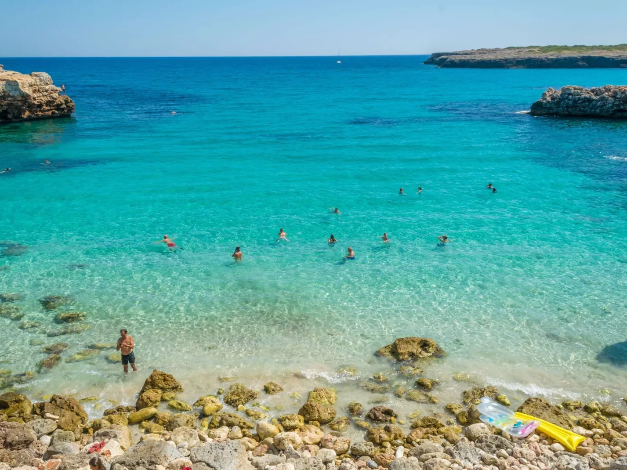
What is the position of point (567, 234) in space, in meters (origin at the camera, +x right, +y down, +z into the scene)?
(12.77, -0.01, 24.98)

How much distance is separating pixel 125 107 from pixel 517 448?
7015cm

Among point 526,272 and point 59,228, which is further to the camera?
point 59,228

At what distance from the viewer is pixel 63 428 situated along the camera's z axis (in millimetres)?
11817

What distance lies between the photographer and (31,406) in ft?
41.8

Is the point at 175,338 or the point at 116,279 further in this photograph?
the point at 116,279

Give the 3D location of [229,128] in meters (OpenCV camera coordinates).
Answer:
(-9.11, -11.59, 52.56)

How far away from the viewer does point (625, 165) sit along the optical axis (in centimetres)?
3793

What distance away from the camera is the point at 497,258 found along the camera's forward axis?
876 inches

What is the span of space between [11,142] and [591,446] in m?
50.4

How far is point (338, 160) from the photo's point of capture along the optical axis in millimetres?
39423

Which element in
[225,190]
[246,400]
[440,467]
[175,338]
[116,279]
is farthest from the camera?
[225,190]

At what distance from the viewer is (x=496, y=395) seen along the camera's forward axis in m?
13.6

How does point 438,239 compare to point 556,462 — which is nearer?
point 556,462

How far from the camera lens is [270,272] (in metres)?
21.1

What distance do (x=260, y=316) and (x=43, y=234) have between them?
14.2 m

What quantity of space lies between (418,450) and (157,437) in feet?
20.4

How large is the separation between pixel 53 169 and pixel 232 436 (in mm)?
32007

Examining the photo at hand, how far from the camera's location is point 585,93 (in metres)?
59.3

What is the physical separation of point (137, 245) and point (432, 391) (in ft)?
52.6

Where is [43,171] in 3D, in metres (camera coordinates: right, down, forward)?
(-20.23, -4.72, 35.87)

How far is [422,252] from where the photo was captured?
75.9 ft

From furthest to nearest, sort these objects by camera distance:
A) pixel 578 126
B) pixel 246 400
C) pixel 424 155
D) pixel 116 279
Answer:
pixel 578 126
pixel 424 155
pixel 116 279
pixel 246 400
